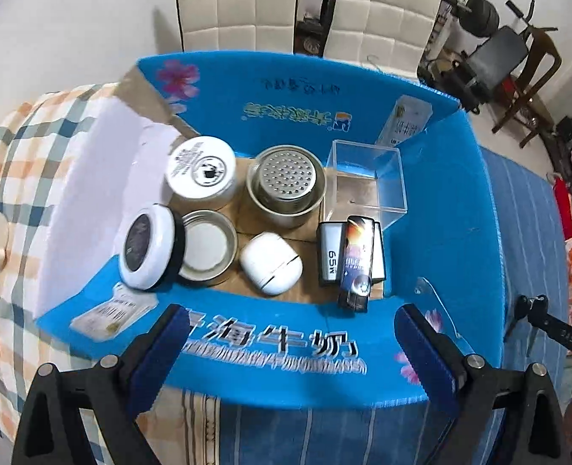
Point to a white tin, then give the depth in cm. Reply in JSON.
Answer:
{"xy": [201, 171], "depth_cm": 21.9}

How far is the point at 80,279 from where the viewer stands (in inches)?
6.32

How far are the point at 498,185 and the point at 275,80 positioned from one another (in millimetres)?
354

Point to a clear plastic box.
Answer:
(367, 180)

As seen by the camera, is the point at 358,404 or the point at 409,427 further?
the point at 409,427

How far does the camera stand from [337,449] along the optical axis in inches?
7.35

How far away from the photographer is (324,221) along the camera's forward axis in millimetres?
231

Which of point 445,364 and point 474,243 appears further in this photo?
point 474,243

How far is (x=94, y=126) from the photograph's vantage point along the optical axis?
0.516 feet

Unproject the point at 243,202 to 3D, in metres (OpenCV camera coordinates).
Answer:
(-0.042, -0.030, 0.256)

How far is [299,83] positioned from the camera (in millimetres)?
204

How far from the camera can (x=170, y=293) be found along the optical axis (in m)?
0.203

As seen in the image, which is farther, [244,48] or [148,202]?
[244,48]

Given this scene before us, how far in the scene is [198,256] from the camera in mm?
210

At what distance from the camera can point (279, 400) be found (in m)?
0.112

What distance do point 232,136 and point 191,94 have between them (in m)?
0.062

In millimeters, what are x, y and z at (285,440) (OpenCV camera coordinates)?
(-2, 196, 188)

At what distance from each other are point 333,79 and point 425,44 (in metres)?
0.860

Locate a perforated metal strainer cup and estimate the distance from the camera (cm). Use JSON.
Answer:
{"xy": [286, 180], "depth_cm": 20.8}

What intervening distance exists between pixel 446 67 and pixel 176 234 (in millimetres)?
1879

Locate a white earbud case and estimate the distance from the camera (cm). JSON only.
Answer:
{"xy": [271, 267], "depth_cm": 21.6}
